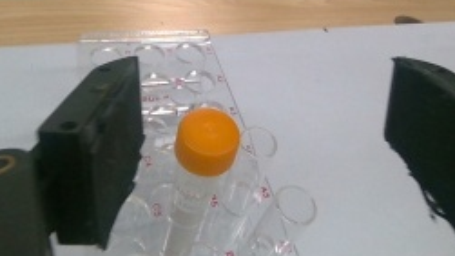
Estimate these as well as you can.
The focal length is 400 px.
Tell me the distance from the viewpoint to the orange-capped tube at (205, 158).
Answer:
124mm.
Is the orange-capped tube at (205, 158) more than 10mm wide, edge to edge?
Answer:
Yep.
